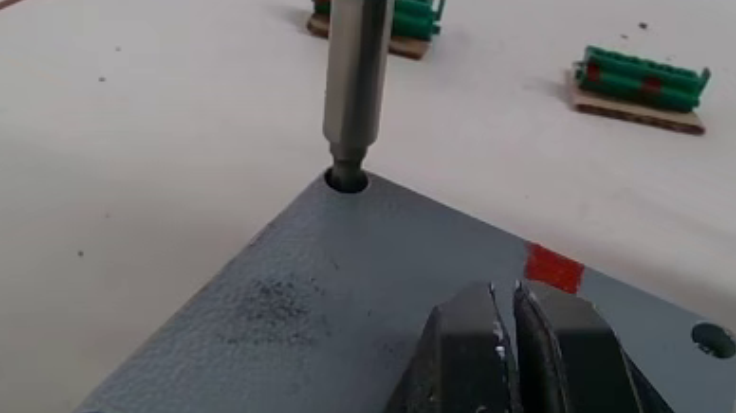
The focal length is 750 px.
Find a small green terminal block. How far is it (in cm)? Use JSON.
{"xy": [615, 76], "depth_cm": 27.6}
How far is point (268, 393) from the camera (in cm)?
9.9
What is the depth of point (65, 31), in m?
0.23
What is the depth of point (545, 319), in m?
0.09
